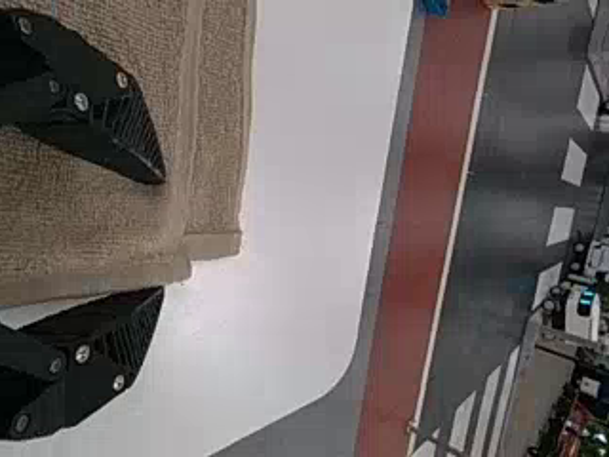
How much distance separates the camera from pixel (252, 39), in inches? roughly 9.1 inches
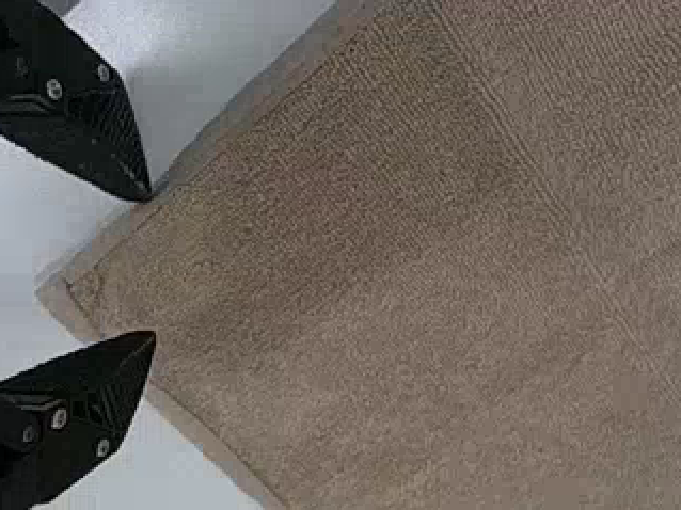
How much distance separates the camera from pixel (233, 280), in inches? roughly 17.2 inches
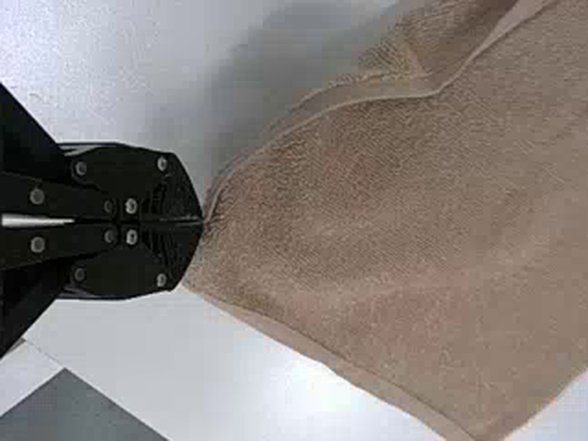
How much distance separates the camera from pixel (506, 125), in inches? roughly 8.9 inches
